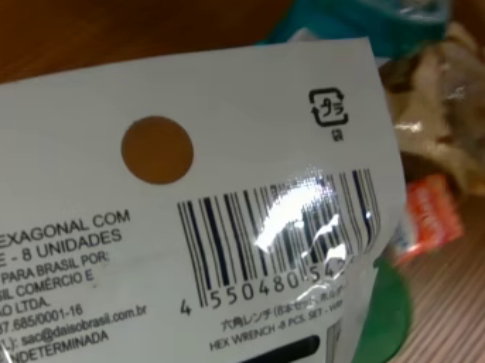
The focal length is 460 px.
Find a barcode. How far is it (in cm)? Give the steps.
Location: (283, 242)
Edge pixels: (272, 185), (292, 270)
Apparent size = √((292 − 272)² + (270 − 185)²) = 87 px
Real size ≈ 1.3 cm
Distance = focal length × real size / apparent size = 460 × 1.3 / 87 = 6.9 cm
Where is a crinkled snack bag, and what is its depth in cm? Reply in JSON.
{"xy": [481, 99], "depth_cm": 37.4}
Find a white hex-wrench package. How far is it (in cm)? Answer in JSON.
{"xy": [120, 263], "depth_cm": 6.2}
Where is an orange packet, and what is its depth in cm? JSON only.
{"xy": [431, 218], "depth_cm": 33.9}
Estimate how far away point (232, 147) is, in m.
0.066
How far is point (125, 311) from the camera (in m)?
0.062
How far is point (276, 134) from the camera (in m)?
0.068
